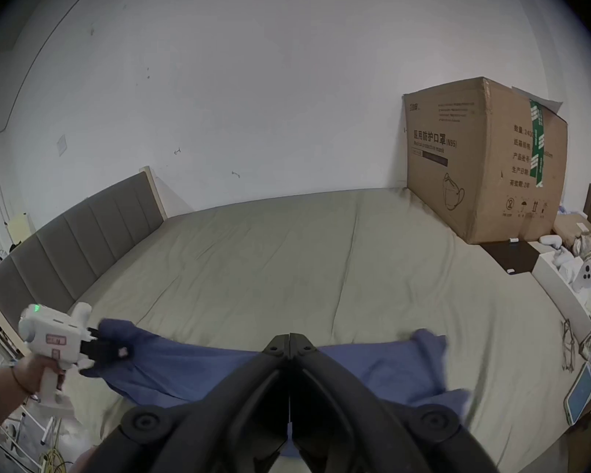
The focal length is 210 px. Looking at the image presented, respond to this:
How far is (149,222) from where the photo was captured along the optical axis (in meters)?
1.07

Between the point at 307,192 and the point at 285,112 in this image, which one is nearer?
the point at 285,112

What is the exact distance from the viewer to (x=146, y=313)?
438 millimetres

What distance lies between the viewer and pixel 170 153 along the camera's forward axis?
3.432ft

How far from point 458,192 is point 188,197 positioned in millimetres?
1365

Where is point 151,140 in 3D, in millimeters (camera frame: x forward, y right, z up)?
(1004, -881, 616)

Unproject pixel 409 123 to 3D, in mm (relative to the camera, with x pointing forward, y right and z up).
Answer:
(837, 564, 565)

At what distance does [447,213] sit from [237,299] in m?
0.76

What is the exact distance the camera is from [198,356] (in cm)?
30.9

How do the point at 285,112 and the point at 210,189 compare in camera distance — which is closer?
the point at 285,112

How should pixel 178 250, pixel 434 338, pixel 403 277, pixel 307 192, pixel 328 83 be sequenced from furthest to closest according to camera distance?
1. pixel 307 192
2. pixel 328 83
3. pixel 178 250
4. pixel 403 277
5. pixel 434 338

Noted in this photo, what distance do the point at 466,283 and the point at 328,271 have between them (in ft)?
1.14

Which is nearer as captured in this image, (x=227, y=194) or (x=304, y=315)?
(x=304, y=315)

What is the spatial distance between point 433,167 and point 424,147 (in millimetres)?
116

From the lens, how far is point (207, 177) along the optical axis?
1.12m

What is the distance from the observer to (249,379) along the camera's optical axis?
6.5 centimetres

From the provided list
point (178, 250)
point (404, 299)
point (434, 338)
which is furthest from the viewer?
point (178, 250)

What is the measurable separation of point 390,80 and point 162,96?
1233 mm

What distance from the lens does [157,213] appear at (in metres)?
1.15

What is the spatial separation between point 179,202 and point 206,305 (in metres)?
1.00

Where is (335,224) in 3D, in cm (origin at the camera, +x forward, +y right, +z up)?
(72.4, 14.2, 4.2)

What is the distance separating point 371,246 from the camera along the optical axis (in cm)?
57.1

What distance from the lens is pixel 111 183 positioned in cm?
114.9
